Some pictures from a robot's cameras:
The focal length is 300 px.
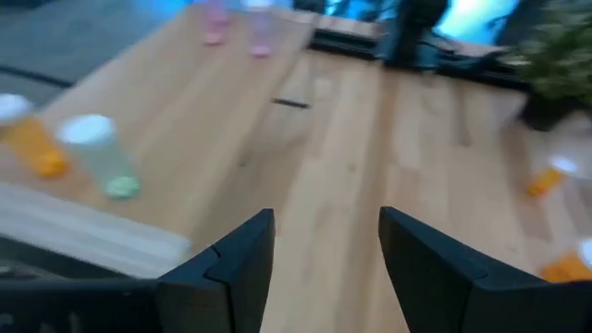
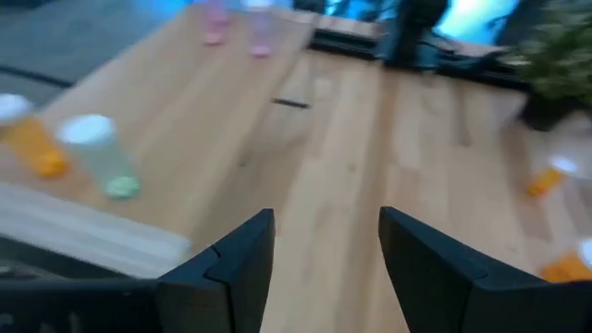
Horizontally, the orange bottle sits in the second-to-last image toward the left.
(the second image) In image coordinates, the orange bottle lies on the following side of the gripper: left.
